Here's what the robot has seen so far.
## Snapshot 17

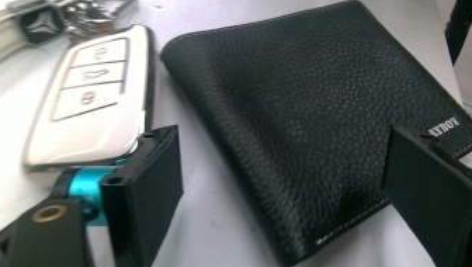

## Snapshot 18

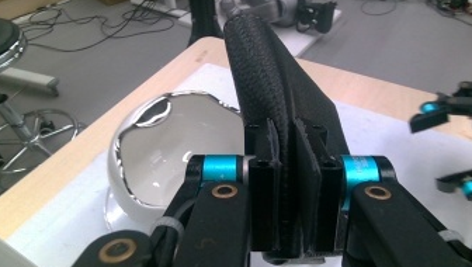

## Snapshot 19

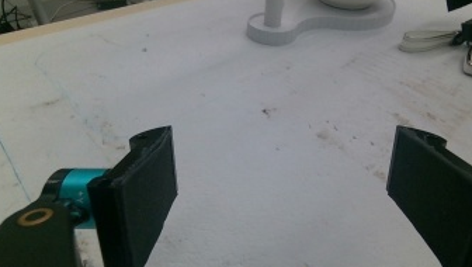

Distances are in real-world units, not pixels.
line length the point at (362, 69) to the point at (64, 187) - 30.3 centimetres
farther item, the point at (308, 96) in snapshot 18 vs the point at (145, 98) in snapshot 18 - The point at (145, 98) in snapshot 18
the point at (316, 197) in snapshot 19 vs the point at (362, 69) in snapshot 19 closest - The point at (316, 197) in snapshot 19
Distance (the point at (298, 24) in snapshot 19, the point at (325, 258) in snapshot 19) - 27.6 centimetres
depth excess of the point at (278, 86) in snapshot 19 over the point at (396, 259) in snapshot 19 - 12.2 centimetres
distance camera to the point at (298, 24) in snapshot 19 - 35.6 centimetres
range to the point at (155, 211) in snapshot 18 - 23.0 centimetres
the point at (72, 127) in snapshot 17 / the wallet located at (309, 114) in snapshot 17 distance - 8.0 centimetres
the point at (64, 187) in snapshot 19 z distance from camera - 8.1 centimetres
